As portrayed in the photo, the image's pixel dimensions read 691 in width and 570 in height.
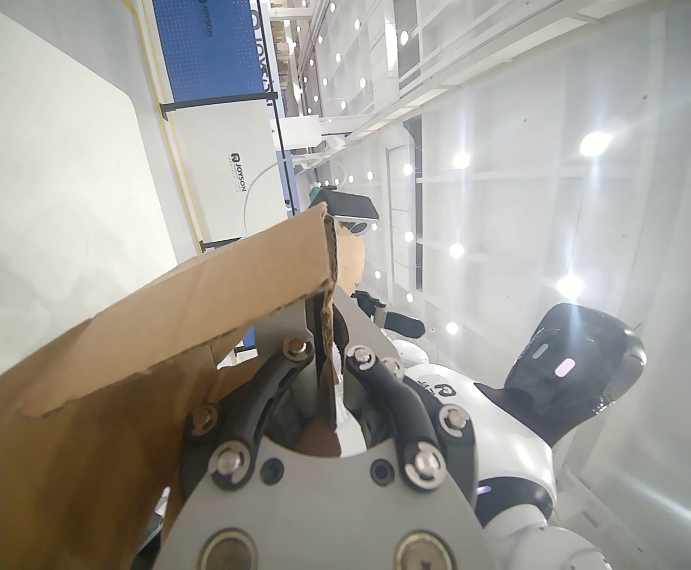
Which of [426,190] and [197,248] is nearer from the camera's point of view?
[197,248]

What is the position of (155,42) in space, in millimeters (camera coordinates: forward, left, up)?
(2250, 1673, 2367)

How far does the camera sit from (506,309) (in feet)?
14.158

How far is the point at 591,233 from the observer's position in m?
3.243

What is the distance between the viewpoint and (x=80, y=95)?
0.376 metres

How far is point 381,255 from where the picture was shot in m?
6.896

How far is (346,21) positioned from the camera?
4844mm

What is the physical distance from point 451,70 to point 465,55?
26.8 cm

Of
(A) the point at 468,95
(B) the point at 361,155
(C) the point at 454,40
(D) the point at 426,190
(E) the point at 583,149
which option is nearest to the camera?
(E) the point at 583,149

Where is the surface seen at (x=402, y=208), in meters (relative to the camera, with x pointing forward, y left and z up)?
(5.957, -1.684, 1.879)

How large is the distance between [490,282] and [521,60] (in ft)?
10.953

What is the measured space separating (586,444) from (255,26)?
6684 millimetres

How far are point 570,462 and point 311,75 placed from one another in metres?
9.263

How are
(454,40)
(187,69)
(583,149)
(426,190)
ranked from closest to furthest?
(187,69) → (583,149) → (454,40) → (426,190)

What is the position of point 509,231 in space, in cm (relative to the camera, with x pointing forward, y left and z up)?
(408.5, -290.9, 93.9)

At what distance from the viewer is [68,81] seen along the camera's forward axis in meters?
0.346

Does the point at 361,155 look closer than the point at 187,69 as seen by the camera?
No

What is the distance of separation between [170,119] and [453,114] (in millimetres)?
4498

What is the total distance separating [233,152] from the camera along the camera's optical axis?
2759mm

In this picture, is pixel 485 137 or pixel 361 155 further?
pixel 361 155

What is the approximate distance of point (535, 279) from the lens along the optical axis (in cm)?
387.9

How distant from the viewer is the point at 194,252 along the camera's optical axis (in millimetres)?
2936

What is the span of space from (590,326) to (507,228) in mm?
4553
